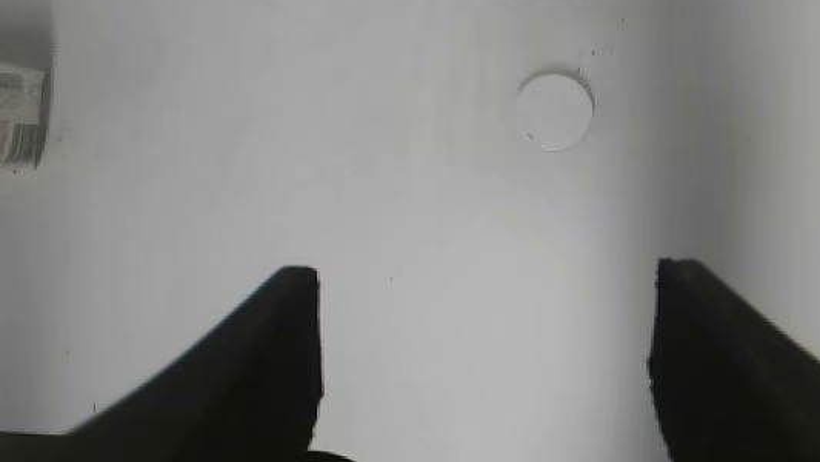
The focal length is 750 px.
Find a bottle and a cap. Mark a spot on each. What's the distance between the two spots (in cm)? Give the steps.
Bottle: pixel (22, 117), depth ≈ 38.8 cm
Cap: pixel (554, 110), depth ≈ 37.5 cm
Difference across the image ≈ 27.1 cm
Depth difference = 38.8 − 37.5 = 1.3 cm
Straight-line distance = √(difference across the image² + depth difference²) = √(27.1² + 1.3²) = 27.1 cm
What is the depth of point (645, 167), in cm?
37.5
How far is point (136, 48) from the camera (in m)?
0.400
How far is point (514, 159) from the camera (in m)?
0.381
